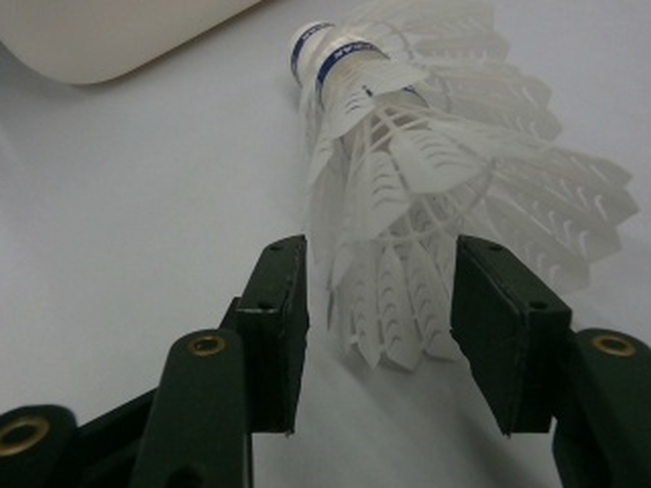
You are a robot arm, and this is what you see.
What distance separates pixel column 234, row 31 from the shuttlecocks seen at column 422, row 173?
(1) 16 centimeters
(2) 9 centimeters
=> (1)
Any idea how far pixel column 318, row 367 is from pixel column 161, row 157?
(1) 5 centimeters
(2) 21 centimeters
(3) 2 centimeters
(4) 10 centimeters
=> (4)
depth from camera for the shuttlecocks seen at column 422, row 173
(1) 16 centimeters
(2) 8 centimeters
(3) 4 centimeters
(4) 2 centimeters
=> (2)
